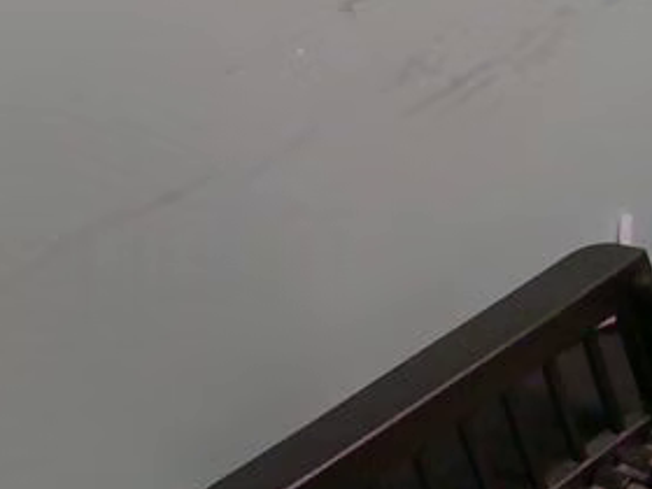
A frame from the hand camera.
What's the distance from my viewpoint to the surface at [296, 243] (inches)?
Approx. 18 in.
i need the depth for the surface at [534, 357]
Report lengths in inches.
Approx. 16 in.
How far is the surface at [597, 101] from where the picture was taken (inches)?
Approx. 21 in.
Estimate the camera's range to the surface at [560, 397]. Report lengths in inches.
Approx. 17 in.
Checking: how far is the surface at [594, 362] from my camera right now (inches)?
Approx. 17 in.
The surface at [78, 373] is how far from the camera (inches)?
Approx. 17 in.
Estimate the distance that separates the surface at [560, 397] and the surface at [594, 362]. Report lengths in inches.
Approx. 1 in.
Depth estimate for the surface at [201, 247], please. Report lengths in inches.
Approx. 17 in.
